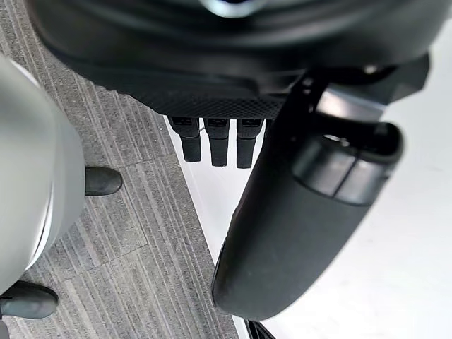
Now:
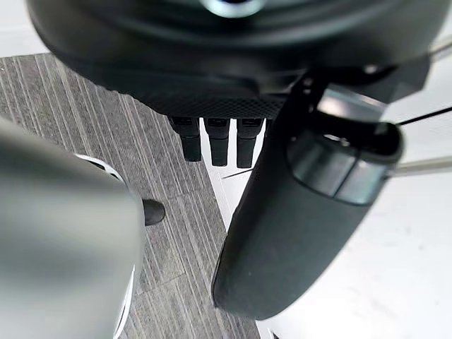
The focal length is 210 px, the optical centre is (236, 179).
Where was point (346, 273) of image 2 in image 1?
hidden
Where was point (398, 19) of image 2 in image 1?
on the gripper
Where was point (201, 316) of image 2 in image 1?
[166, 286]
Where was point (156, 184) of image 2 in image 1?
[111, 149]
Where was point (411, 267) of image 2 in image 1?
hidden
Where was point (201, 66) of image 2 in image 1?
on the gripper
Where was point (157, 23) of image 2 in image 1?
on the gripper
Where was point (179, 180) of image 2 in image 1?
[138, 145]
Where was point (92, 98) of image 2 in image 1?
[31, 47]
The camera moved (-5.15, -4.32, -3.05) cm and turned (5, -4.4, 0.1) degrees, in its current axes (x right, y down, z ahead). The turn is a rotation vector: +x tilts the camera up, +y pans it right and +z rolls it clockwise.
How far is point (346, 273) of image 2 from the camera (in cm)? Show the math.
Match in image 1: hidden, so can't triangulate
Estimated depth ≈ 25.6 cm
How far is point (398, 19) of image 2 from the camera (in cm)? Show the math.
Match in image 1: it moves with the camera, so can't triangulate
Estimated depth ≈ 3.8 cm
